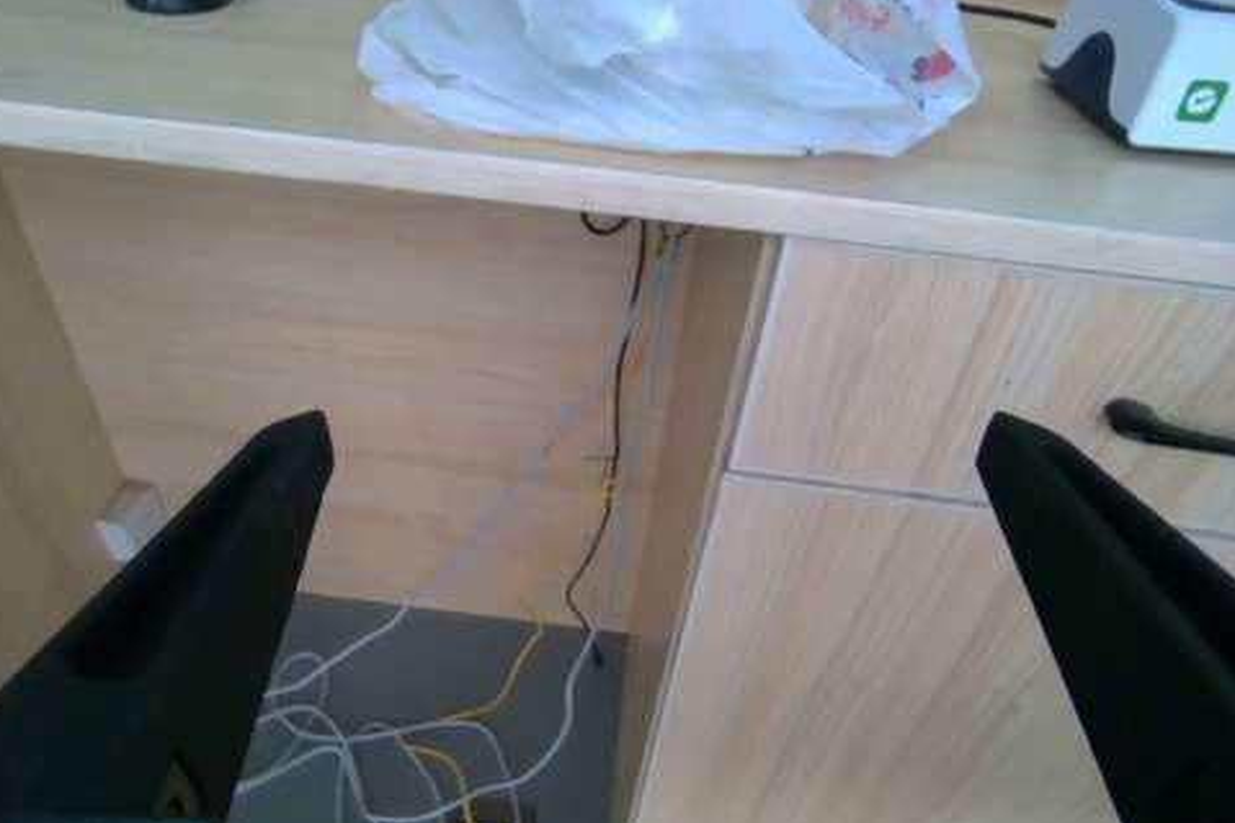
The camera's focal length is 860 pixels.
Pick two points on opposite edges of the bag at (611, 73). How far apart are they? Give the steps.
True span ≈ 26.0 cm
Opposite edges: (364, 73), (975, 73)
Apparent span = 975 - 364 = 611 px
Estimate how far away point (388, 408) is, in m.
1.04
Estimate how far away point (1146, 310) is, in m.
0.33
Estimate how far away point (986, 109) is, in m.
0.40
